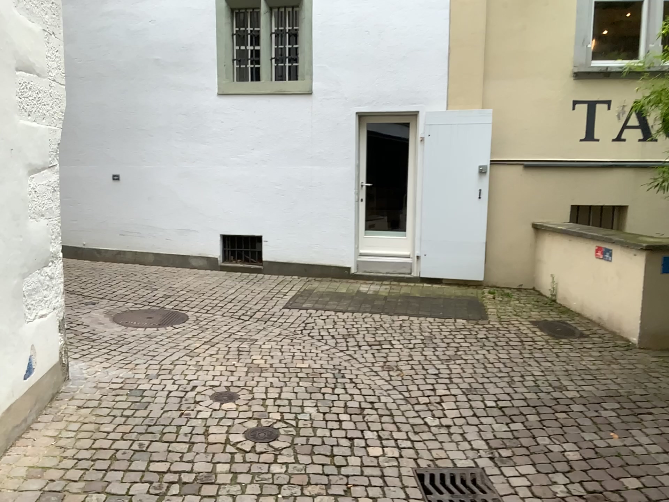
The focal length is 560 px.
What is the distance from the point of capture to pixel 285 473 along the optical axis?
288 centimetres

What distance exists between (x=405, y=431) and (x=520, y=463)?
0.68m

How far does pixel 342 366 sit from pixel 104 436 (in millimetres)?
1931

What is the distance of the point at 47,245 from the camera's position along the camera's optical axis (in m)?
3.54

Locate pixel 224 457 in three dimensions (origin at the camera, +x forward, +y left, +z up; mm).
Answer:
(3000, 561, -1110)

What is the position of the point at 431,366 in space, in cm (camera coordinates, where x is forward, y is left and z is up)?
(455, -83, -94)

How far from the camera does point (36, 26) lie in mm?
3330

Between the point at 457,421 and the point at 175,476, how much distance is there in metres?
1.77

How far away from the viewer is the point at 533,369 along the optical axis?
448 centimetres

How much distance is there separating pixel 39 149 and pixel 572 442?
3.63 meters

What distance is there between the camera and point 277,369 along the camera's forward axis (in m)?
4.38

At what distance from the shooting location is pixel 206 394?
3803 mm

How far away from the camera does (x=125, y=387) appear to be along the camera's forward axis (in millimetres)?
3852

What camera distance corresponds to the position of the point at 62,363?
153 inches

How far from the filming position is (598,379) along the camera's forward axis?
425 centimetres

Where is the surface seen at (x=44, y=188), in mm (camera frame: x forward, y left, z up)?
(3430, 1751, 387)
